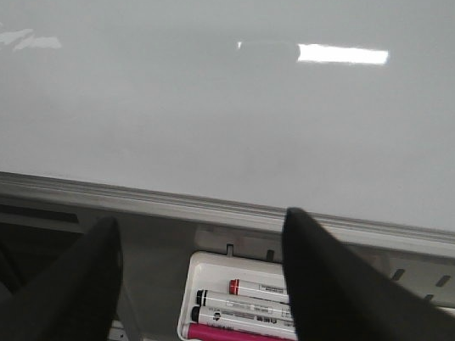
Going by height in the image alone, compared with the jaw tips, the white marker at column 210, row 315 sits lower.
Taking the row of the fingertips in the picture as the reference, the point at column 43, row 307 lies below it.
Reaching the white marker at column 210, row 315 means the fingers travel 0.3 in to the right, 9.1 in down and 8.1 in forward.
